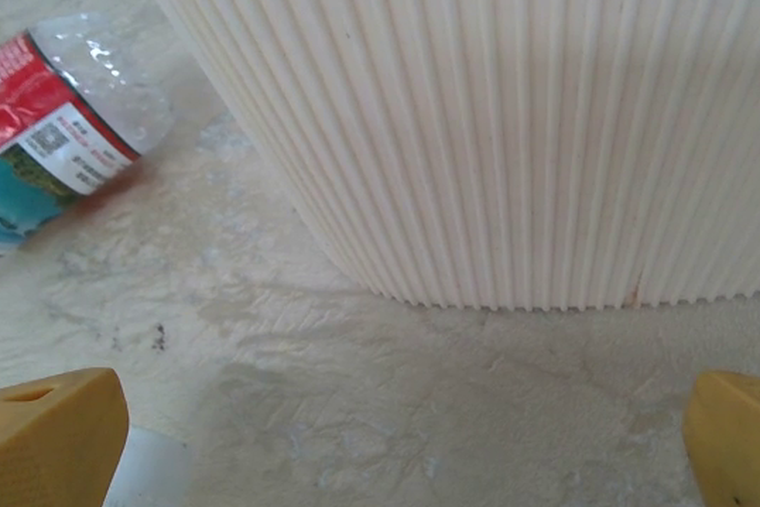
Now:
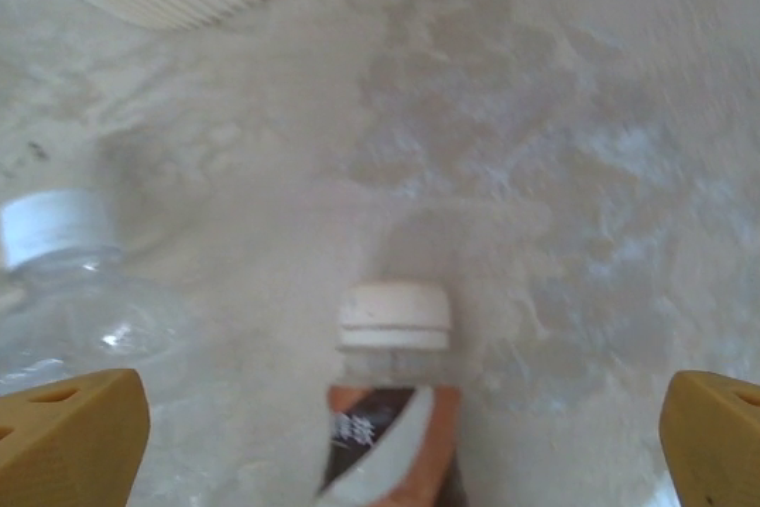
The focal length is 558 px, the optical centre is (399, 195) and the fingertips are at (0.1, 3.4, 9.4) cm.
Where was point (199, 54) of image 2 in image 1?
[384, 331]
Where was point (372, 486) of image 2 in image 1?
out of view
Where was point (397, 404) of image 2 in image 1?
out of view
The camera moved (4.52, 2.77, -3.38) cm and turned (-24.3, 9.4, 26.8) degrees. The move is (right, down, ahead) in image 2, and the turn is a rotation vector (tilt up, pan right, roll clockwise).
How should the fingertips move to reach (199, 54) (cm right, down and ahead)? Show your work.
Same point in image 1: (384, 331)
Lens distortion: small
Without the rotation = (384, 331) rotated by (24.3, -9.4, -26.8) degrees = (302, 113)
Parallax in x = 302 - 199 = 103 px
Pixels from centre = 302 - 399 = -97 px
Depth = (focal length * move right - pixels from centre * move ahead) / parallax = (558 * 4.52 - (-97) * (-3.38)) / 103 = (2522.16 - 327.86) / 103 = 2194.3 / 103 = 21.3 cm
Right of the camera = (x - centre x) * depth / focal length = (199 - 399) * 21.3 / 558 = -7.6 cm
Down from the camera = (y - centre y) * depth / focal length = (54 - 195) * 21.3 / 558 = -5.4 cm
Offset = (right, down, depth) - fingertips = (-7.6, -5.4, 21.3) - (0.1, 3.4, 9.4) = (-7.7, -8.8, 11.9) cm
If I closed now, would that point be between the fingertips? no
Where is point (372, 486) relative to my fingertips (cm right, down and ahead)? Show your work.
Same point in image 1: out of view, so can't triangulate
Depth ≈ 13.7 cm
Right of the camera = (x - centre x) * depth / focal length = (372 - 399) * 13.7 / 558 = -0.7 cm
Down from the camera = (y - centre y) * depth / focal length = (486 - 195) * 13.7 / 558 = 7.1 cm
Offset = (right, down, depth) - fingertips = (-0.7, 7.1, 13.7) - (0.1, 3.4, 9.4) = (-0.8, 3.7, 4.3) cm
If I closed now, would that point be between the fingertips? no
